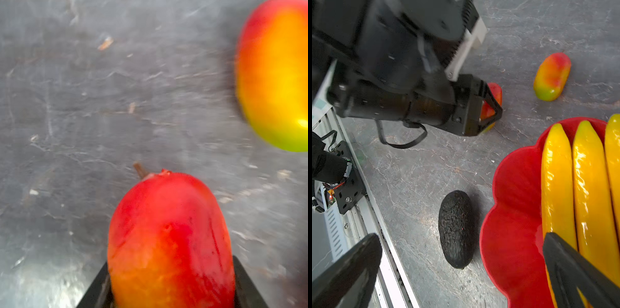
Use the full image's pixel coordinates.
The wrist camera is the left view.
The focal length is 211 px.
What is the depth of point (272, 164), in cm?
14.6
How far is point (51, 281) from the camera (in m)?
0.116
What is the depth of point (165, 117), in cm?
13.4
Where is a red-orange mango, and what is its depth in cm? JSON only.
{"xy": [168, 222], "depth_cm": 6.9}
